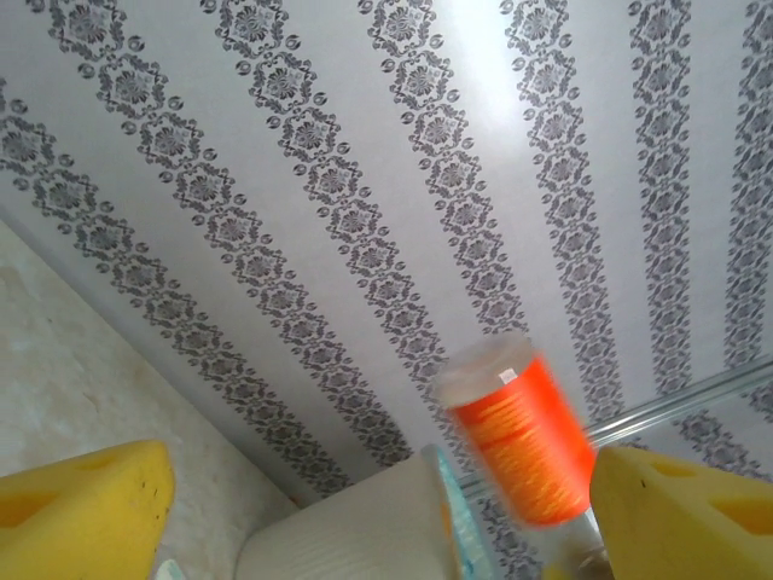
Operator: Quick sanity check: is the bottle at column 498, row 387 closer than 60 mm to the end effector tips?
Robot: no
